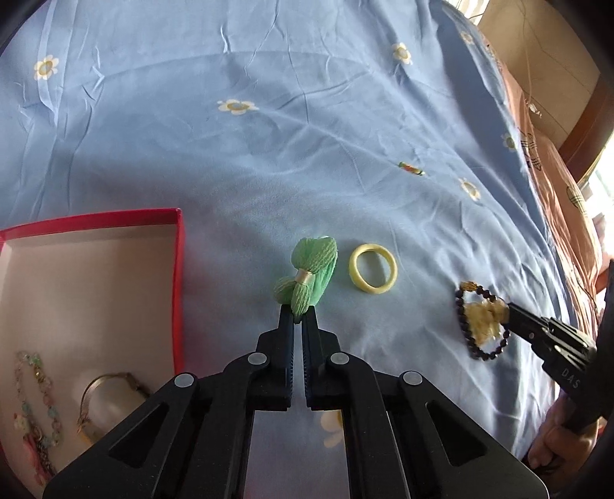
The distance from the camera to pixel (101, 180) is 151 mm.
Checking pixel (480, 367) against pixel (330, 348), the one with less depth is pixel (330, 348).
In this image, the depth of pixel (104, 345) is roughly 102 mm.
